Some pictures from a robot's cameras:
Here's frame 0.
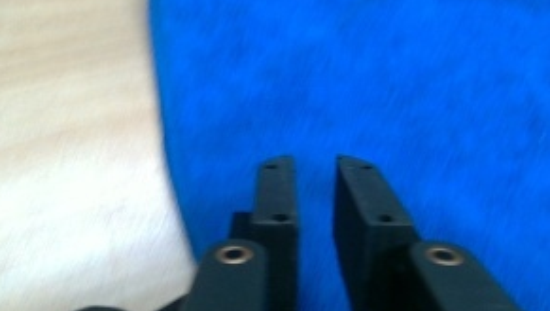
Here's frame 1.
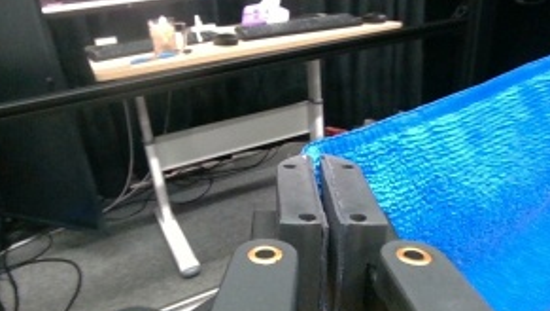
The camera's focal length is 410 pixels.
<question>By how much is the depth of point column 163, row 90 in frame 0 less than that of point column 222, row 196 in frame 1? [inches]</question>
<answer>69.6 inches</answer>
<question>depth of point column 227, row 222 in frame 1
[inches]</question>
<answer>68.1 inches</answer>
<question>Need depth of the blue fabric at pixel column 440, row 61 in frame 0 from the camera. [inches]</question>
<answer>7.6 inches</answer>
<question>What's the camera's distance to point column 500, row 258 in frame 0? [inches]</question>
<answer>5.6 inches</answer>
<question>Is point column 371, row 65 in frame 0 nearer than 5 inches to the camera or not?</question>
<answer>no</answer>
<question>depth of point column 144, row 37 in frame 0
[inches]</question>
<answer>7.2 inches</answer>
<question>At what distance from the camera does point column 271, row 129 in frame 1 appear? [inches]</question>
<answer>71.9 inches</answer>
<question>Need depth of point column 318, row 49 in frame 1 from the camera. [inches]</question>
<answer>45.2 inches</answer>
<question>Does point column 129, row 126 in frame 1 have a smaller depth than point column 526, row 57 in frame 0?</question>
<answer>no</answer>
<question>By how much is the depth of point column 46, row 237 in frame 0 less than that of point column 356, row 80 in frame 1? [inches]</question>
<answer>91.5 inches</answer>
